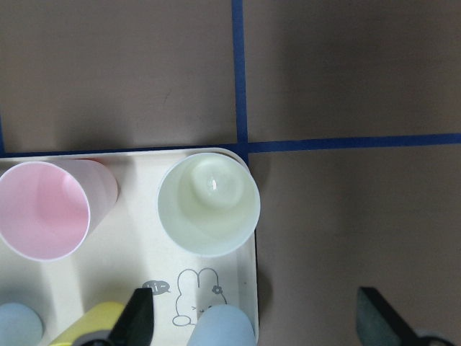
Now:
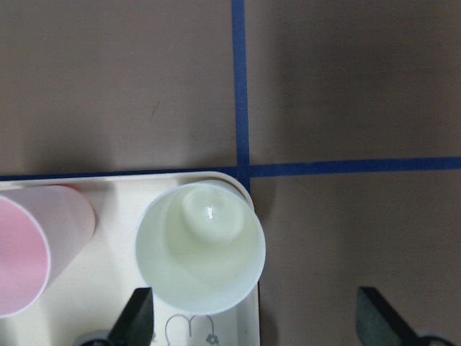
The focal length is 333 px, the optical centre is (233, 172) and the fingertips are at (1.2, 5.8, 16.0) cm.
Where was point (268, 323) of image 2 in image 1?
[264, 277]
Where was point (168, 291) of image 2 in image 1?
[182, 240]
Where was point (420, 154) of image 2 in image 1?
[410, 132]
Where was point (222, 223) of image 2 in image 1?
[225, 191]
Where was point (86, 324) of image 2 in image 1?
[110, 277]
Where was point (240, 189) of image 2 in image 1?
[240, 162]
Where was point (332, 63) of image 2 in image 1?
[325, 55]
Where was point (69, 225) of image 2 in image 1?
[99, 191]
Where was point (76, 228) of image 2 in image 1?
[105, 194]
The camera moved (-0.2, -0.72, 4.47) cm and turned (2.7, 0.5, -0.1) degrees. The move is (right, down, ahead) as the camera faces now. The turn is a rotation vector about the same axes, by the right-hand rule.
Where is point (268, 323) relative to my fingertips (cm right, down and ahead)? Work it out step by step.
Match in image 1: (264, 277)
Lens distortion: small
Without the rotation = (264, 277) rotated by (-2.7, -0.5, 0.1) degrees = (261, 294)
Shift in y = 294 - 323 = -29 px
Pixels from centre = 294 - 172 = 122 px
Depth = (focal length × move down - pixels from centre × move ahead) / shift = (333 × (-0.72) - 122 × 4.47) / (-29) = (-239.76 - 545.34) / (-29) = -785.1 / (-29) = 27.1 cm
Right of the camera = (x - centre x) × depth / focal length = (268 - 233) × 27.1 / 333 = 2.8 cm
Down from the camera = (y - centre y) × depth / focal length = (323 - 172) × 27.1 / 333 = 12.3 cm
From the fingertips = (right, down, depth) - fingertips = (2.8, 12.3, 27.1) - (1.2, 5.8, 16.0) = (1.6, 6.5, 11.1) cm
Between the fingers? no
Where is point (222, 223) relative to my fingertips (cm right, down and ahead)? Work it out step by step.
Match in image 1: (225, 191)
Lens distortion: small, but there's too little parallax to triangulate reliably
Depth by eye ≈ 24.7 cm
Right of the camera = (x - centre x) × depth / focal length = (222 - 233) × 24.7 / 333 = -0.8 cm
Down from the camera = (y - centre y) × depth / focal length = (223 - 172) × 24.7 / 333 = 3.8 cm
From the fingertips = (right, down, depth) - fingertips = (-0.8, 3.8, 24.7) - (1.2, 5.8, 16.0) = (-2.0, -2.0, 8.7) cm
Between the fingers? no
